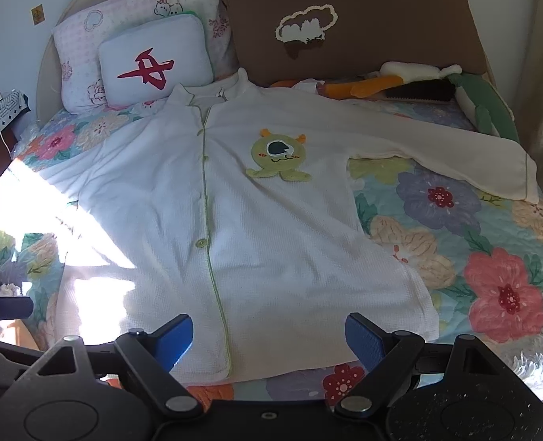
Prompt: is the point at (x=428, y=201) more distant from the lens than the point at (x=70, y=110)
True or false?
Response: False.

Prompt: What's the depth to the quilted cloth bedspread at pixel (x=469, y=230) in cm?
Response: It's roughly 37.5 centimeters from the lens.

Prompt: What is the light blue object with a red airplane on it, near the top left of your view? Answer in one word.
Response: Pillow

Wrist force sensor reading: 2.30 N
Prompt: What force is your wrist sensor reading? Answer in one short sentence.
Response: My wrist force sensor reads 2.30 N.

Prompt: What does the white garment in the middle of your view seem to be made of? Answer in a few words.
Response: Soft woven or knit fabric

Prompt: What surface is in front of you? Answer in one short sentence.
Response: It is a bed with a colorful floral cover.

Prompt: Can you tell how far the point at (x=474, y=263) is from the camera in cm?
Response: Roughly 33.1 centimeters.

